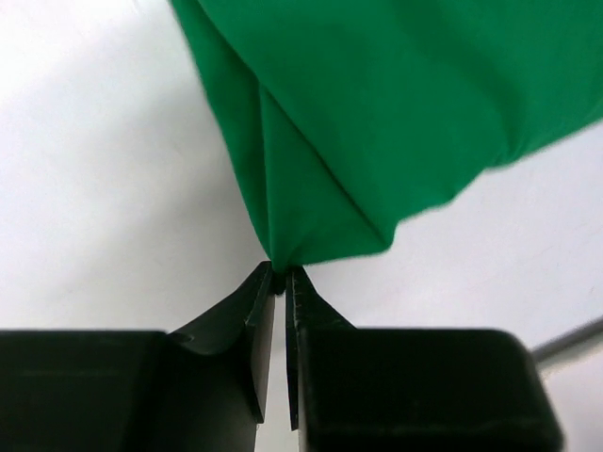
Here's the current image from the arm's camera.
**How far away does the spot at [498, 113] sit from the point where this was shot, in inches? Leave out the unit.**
6.2

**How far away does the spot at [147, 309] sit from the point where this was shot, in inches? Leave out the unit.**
7.4

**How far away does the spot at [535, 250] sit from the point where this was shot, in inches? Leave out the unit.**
8.6

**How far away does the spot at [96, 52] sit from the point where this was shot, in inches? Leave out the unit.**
5.0

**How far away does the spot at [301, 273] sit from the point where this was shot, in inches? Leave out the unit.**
5.0

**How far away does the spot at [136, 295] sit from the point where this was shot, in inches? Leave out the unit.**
7.2

